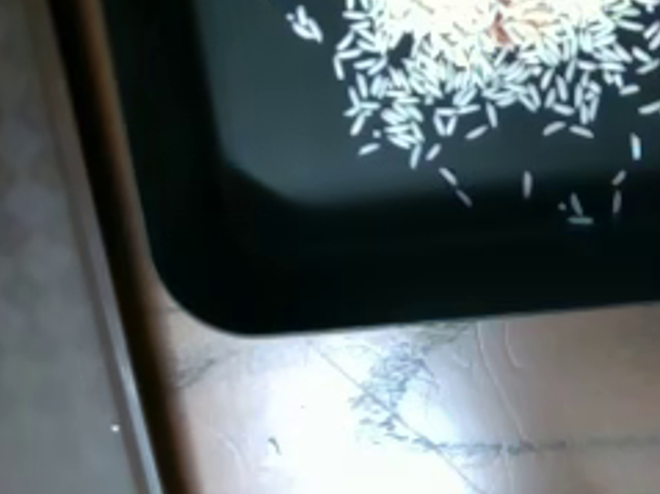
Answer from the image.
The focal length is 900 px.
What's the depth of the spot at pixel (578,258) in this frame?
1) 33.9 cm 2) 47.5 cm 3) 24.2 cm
3

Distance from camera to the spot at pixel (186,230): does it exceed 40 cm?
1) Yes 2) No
2

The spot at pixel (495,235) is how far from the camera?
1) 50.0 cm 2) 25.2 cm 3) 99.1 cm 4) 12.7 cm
2

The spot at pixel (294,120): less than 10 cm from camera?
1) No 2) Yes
1

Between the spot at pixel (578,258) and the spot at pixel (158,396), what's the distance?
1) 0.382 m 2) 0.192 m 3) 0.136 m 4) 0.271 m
3

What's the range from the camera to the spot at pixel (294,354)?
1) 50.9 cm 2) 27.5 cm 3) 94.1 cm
2

